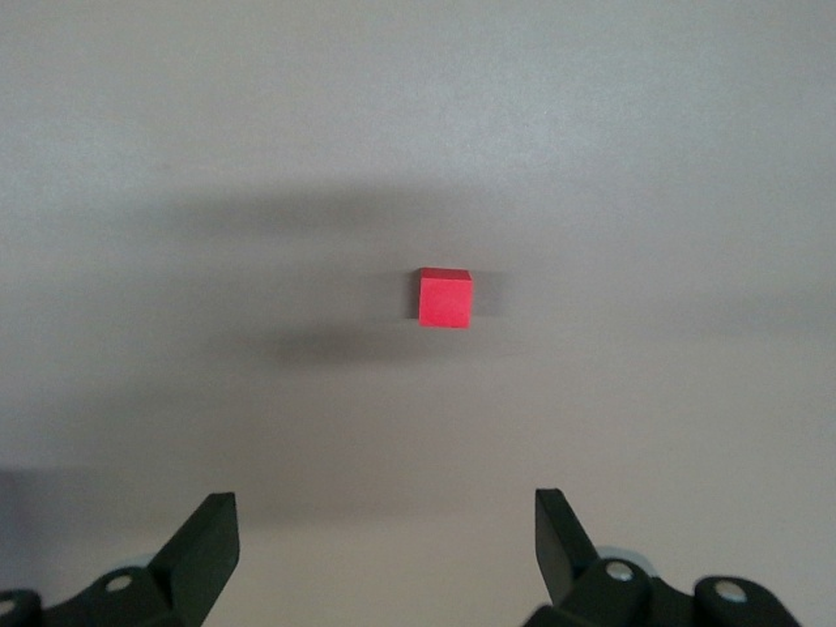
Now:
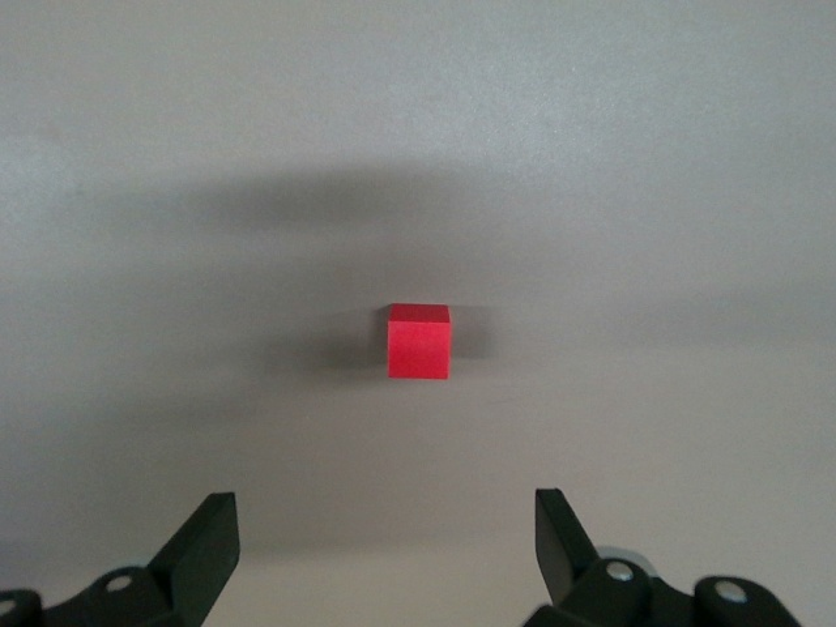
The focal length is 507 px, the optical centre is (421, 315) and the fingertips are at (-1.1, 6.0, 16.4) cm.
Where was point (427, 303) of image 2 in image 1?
[451, 268]
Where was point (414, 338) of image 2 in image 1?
[442, 293]
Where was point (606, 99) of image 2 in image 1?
[604, 103]
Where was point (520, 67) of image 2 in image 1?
[533, 75]
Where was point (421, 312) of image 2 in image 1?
[446, 274]
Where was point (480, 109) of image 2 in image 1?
[500, 107]
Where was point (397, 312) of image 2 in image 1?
[427, 273]
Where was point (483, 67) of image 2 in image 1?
[504, 74]
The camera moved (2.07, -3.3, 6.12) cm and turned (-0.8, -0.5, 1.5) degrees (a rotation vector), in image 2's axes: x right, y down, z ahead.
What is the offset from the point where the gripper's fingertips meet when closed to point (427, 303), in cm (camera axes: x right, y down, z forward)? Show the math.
Match in image 1: (451, 268)
Lens distortion: small
Without the rotation = (451, 268) rotated by (0.8, 0.5, -1.5) degrees = (454, 260)
Shift in y = 260 - 303 = -43 px
Pixels from centre = 260 - 315 = -55 px
Depth = (focal length × move down - pixels from centre × move ahead) / shift = (507 × (-3.3) - (-55) × 6.12) / (-43) = (-1673.1 - (-336.6)) / (-43) = -1336.5 / (-43) = 31.1 cm
Right of the camera = (x - centre x) × depth / focal length = (427 - 421) × 31.1 / 507 = 0.4 cm
Down from the camera = (y - centre y) × depth / focal length = (303 - 315) × 31.1 / 507 = -0.7 cm
Offset = (right, down, depth) - fingertips = (0.4, -0.7, 31.1) - (-1.1, 6.0, 16.4) = (1.5, -6.7, 14.7) cm
If I closed now, would that point be between the fingertips? no
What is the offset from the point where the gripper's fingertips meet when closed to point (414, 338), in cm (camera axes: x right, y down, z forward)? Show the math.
Match in image 1: (442, 293)
Lens distortion: small
Without the rotation = (442, 293) rotated by (0.8, 0.5, -1.5) degrees = (446, 285)
Shift in y = 285 - 338 = -53 px
Pixels from centre = 285 - 315 = -30 px
Depth = (focal length × move down - pixels from centre × move ahead) / shift = (507 × (-3.3) - (-30) × 6.12) / (-53) = (-1673.1 - (-183.6)) / (-53) = -1489.5 / (-53) = 28.1 cm
Right of the camera = (x - centre x) × depth / focal length = (414 - 421) × 28.1 / 507 = -0.4 cm
Down from the camera = (y - centre y) × depth / focal length = (338 - 315) × 28.1 / 507 = 1.3 cm
Offset = (right, down, depth) - fingertips = (-0.4, 1.3, 28.1) - (-1.1, 6.0, 16.4) = (0.7, -4.7, 11.7) cm
If I closed now, would that point be between the fingertips? no
